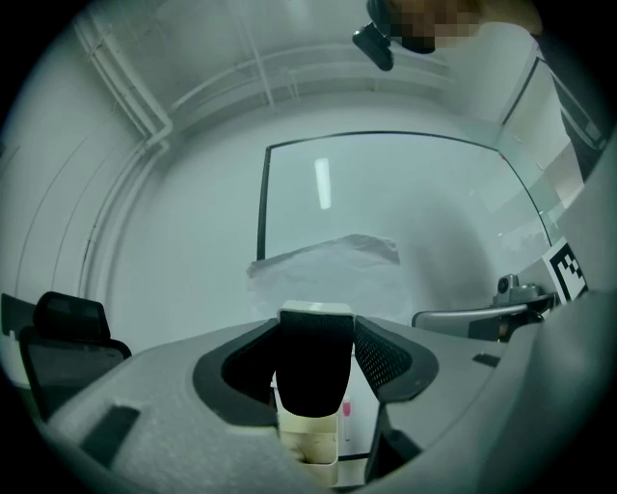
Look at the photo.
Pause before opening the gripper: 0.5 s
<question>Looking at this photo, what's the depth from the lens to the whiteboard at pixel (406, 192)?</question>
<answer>316 mm.</answer>
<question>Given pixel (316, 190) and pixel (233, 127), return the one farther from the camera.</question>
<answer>Pixel (233, 127).</answer>
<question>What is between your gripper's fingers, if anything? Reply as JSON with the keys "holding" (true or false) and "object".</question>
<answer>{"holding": true, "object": "dark block with a pale top edge"}</answer>
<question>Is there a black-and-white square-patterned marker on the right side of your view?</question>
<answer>Yes, a black-and-white patterned marker is on the right.</answer>
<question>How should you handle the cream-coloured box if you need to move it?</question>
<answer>Grip gently and keep it upright.</answer>
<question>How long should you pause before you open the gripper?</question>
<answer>You should pause for 0.5 s before opening the gripper.</answer>
